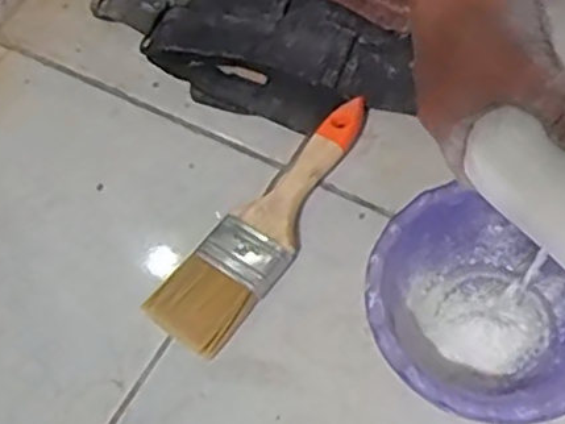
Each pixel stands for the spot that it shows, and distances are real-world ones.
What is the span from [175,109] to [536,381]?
11.36 inches

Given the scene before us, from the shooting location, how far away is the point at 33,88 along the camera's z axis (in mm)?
567

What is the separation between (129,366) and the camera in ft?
1.495

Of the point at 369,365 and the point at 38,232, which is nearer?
the point at 369,365

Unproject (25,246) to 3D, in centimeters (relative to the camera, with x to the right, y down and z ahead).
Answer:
(-15.8, 2.1, 49.9)

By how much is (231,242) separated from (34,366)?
0.429ft

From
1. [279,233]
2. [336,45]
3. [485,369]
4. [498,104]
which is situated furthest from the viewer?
[336,45]

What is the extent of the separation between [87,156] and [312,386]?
0.220m

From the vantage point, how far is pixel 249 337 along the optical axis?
0.453 m

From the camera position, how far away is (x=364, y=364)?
44.0 centimetres

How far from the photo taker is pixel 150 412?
440 millimetres

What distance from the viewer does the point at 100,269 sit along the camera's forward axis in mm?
487

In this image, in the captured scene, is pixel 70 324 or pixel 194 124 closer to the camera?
pixel 70 324

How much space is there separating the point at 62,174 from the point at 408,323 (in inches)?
9.70

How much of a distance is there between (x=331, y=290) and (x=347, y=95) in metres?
0.133

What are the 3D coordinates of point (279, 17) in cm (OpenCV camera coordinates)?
(-0.2, -12.9, 53.0)

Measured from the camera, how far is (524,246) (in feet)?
1.468

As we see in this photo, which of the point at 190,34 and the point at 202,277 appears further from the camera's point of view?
the point at 190,34

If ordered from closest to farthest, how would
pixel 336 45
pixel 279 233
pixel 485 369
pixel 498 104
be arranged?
pixel 498 104, pixel 485 369, pixel 279 233, pixel 336 45

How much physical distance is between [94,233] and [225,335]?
114 millimetres

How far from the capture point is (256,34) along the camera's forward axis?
52.5 cm

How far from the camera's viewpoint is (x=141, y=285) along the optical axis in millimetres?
480

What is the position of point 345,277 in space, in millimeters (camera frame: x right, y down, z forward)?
(37, 38, 464)
